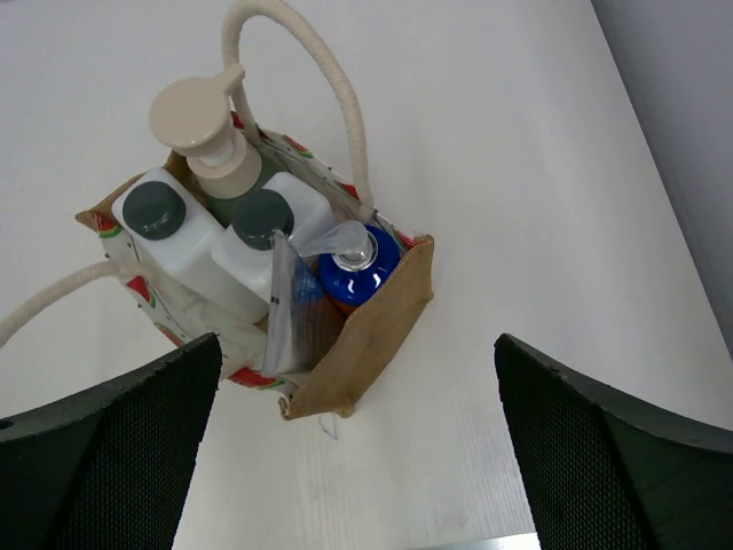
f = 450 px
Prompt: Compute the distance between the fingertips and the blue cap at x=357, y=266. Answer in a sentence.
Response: The straight-line distance between the gripper tips and the blue cap at x=357, y=266 is 12.3 centimeters.

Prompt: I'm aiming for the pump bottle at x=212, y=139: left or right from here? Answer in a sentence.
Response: To reach the pump bottle at x=212, y=139, the hand has to go left.

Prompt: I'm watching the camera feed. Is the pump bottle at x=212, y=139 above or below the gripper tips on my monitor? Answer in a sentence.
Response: In the image, the pump bottle at x=212, y=139 is above the gripper tips.

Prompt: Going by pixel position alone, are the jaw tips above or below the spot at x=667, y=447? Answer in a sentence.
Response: In the photo, the jaw tips are above the spot at x=667, y=447.

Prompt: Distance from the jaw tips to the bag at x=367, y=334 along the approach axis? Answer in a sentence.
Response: Ignoring sideways offset, the bag at x=367, y=334 is ahead of the fingertips along the gripper's axis by 8.3 centimeters.

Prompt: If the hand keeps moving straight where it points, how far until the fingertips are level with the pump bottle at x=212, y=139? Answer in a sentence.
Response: Ignoring sideways offset, the pump bottle at x=212, y=139 is ahead of the fingertips along the gripper's axis by 14.4 centimeters.

